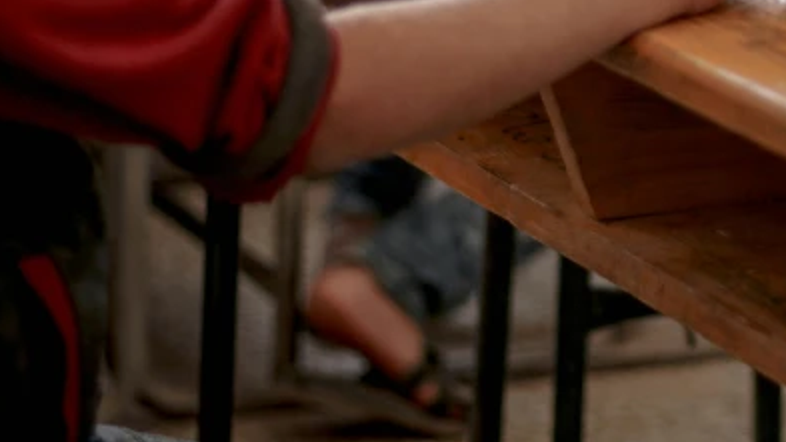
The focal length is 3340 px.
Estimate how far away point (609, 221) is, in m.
2.475
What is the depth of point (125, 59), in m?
1.981
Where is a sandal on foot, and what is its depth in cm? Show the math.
Pixel: (409, 399)
Edges: (315, 385), (473, 407)
Size in pixels = sqrt((473 - 315)**2 + (407 - 385)**2) = 160 px
Real size ~ 19.6 cm
Distance = focal length * real size / size in pixels = 3340 * 19.6 / 160 = 409.2 cm
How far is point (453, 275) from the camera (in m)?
4.254
